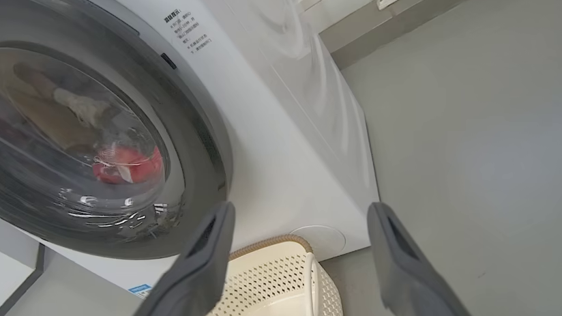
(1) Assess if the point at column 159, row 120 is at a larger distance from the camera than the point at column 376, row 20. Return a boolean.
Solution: false
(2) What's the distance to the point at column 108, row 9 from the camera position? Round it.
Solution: approximately 33 centimeters
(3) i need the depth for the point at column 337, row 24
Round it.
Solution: approximately 123 centimeters
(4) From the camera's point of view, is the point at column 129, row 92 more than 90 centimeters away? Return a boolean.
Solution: false
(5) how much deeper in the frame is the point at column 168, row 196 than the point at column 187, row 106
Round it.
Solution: approximately 13 centimeters
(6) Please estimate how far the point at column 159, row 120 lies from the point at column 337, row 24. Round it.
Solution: approximately 101 centimeters
